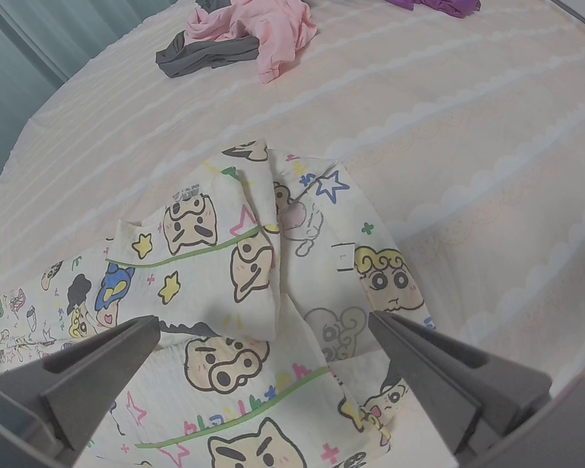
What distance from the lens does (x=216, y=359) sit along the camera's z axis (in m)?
0.119

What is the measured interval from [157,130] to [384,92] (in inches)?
10.51

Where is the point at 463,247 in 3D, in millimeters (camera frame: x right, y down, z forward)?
(111, 11, 133)

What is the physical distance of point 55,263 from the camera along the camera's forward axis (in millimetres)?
185

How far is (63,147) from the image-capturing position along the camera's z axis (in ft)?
1.064

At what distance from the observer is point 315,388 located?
0.096m

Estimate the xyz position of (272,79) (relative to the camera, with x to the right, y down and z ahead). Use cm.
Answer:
(-1.8, -17.5, 22.6)

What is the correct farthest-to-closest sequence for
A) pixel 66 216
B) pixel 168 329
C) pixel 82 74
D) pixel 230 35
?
1. pixel 82 74
2. pixel 230 35
3. pixel 66 216
4. pixel 168 329

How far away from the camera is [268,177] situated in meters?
0.148

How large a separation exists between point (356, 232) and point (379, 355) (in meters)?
0.077

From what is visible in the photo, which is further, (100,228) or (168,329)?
(100,228)

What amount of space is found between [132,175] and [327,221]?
0.226 meters

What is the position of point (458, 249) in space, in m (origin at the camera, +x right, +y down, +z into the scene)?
(0.107, 0.012, 0.134)

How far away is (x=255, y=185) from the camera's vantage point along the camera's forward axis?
14.4 cm

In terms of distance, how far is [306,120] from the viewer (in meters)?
0.194

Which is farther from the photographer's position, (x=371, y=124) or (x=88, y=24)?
(x=88, y=24)

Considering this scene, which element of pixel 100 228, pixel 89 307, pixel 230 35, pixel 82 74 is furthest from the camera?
pixel 82 74

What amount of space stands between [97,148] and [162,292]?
0.311 meters

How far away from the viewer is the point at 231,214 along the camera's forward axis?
0.136 m

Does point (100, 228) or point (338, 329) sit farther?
point (100, 228)

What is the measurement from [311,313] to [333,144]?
0.423 feet

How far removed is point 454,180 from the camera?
0.488ft

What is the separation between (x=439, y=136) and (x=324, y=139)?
0.314ft
